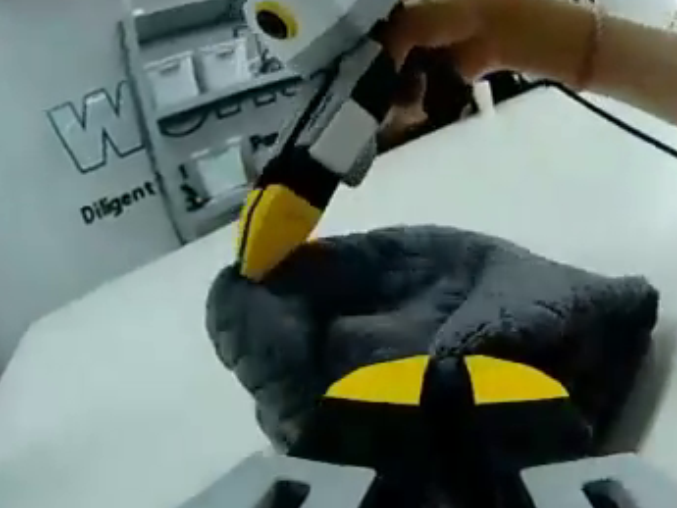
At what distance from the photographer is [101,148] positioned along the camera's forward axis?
2309mm

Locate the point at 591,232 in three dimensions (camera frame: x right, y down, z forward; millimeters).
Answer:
(238, -14, 344)

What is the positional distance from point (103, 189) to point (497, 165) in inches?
97.13

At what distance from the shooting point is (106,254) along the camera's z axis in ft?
7.87

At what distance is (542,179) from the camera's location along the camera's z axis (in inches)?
21.20

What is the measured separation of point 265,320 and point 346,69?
0.13 m

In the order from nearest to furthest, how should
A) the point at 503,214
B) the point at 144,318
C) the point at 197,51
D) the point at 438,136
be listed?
1. the point at 503,214
2. the point at 144,318
3. the point at 438,136
4. the point at 197,51

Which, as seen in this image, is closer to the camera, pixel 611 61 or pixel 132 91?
pixel 611 61

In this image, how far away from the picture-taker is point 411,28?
19.9cm

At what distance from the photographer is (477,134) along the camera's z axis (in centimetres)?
107.7

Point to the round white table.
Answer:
(103, 391)

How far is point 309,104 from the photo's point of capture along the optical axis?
0.800 ft

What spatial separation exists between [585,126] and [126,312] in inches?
38.51

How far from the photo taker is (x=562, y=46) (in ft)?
0.65

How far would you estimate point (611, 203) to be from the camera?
14.95 inches

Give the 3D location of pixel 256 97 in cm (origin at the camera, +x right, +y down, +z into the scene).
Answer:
(-63.2, -108.5, 281.5)

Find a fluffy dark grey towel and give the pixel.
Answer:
[456, 303]

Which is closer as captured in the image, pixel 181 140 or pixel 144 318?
pixel 144 318

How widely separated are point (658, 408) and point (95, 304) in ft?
3.24
